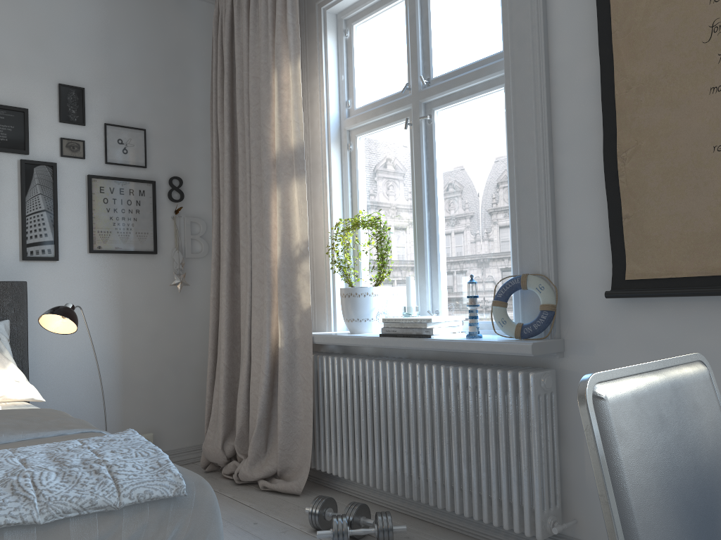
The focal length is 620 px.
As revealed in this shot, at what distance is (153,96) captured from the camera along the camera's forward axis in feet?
11.7

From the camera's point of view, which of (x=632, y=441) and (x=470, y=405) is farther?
(x=470, y=405)

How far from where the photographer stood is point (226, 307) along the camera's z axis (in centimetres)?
325

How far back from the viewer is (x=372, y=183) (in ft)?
9.94

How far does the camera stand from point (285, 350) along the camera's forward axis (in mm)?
2930

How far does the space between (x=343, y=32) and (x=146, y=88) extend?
121 centimetres

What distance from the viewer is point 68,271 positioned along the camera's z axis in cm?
323

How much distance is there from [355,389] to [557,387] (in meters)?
0.92

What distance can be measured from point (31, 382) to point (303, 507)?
4.94ft

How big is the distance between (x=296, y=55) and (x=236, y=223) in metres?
0.94

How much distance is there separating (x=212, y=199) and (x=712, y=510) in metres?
2.98

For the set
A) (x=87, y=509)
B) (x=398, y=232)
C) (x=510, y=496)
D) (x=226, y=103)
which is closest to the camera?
(x=87, y=509)

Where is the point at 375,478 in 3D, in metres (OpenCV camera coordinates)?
(0.06, 0.84, 2.65)

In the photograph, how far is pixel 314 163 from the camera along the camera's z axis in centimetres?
315

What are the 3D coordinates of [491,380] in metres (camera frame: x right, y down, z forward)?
(0.45, 0.34, 2.16)

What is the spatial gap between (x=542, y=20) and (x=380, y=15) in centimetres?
106

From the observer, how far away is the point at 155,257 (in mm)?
3529

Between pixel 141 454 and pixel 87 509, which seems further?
pixel 141 454

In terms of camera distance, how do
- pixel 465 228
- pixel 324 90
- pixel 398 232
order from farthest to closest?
pixel 324 90 > pixel 398 232 > pixel 465 228

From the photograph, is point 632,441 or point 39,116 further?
point 39,116

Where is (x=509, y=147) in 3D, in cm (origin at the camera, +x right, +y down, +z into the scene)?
(54, -48, 225)

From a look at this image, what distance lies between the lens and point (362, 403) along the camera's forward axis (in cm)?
269

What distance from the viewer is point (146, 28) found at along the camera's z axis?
355 centimetres
